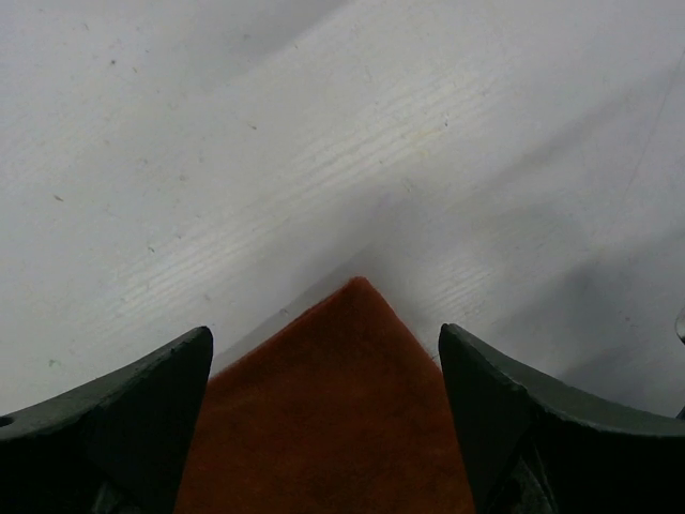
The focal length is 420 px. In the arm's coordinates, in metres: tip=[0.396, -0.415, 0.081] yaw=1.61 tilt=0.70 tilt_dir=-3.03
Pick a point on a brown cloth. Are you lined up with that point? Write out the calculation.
Brown cloth: pixel (329, 420)
Going straight down, the gripper lands at: (338, 292)
Error right in the image ≈ -0.005 m
Error up in the image ≈ -0.066 m
Image right, in the arm's axes = (cos(yaw), sin(yaw)) = (cos(1.61), sin(1.61)) = (-0.039, 0.999)
Image up, in the arm's axes = (-sin(yaw), cos(yaw)) = (-0.999, -0.039)
Move = error right × image right + error up × image up = -0.005 × (-0.039, 0.999) + (-0.066) × (-0.999, -0.039) = (0.066, -0.002) m
Goal = tip + move = (0.396, -0.415) + (0.066, -0.002) = (0.462, -0.417) m
Length of the move = √(0.066² + (-0.002)²) = 0.066 m
Lined up (within 0.02 m)? 0.066 ≥ 0.02, so no
